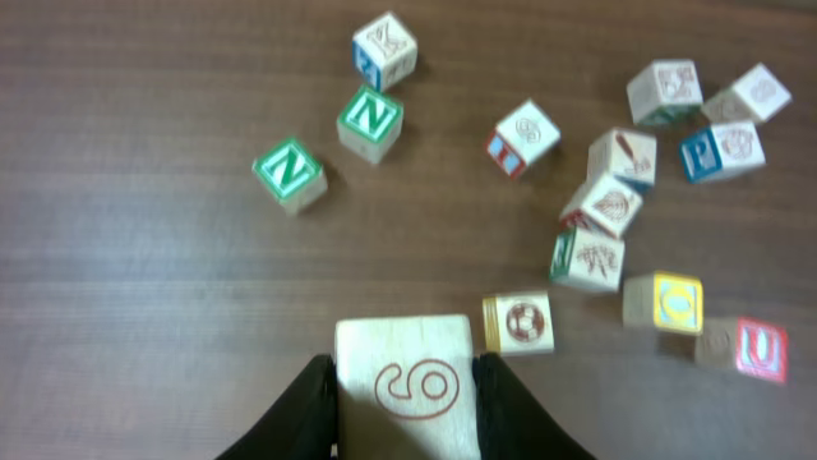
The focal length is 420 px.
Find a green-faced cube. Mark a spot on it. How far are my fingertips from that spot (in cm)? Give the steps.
Where the fingertips would meet: at (404, 377), depth ≈ 9.5 cm
Green-faced cube: at (370, 120), depth ≈ 24.3 cm
Ahead = object depth − fingertip depth = 24.3 − 9.5 = 14.8 cm
Right of the fingertips ≈ -2.1 cm
Down from the fingertips ≈ -9.8 cm
Distance = √(ahead² + right² + down²) = √(14.8² + (-2.1)² + (-9.8)²) = 17.9 cm
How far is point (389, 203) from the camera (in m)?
0.265
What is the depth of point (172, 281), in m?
0.246
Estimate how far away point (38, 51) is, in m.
0.271
